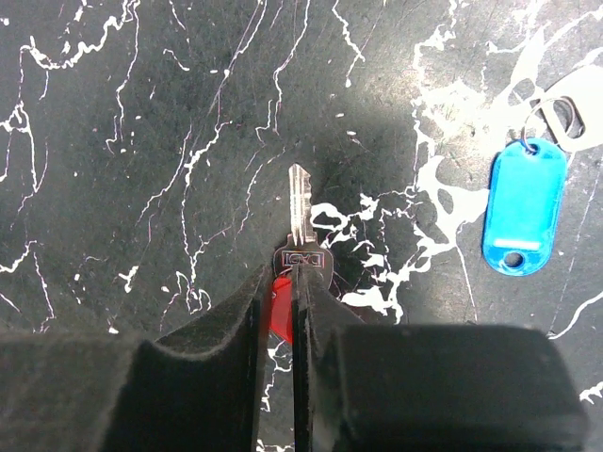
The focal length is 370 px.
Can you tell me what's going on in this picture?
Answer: A dark gripper reaches over a black surface with white marble-like veins, where there is a key with a red part at its head and, off to the right, a blue tag on a metal ring.
Which one is closer to the lens, the marbled tabletop located at (141, 141) or the spot at pixel (259, 14), in this image?
Answer: spot at pixel (259, 14)
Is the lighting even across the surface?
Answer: No, there is a bright glare toward the upper right.
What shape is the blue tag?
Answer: It is roughly a rectangle with rounded corners and a hole near one end.
For this image, is the point located at (524, 207) less than 300 millimetres away from the camera? Return a boolean.
Answer: True
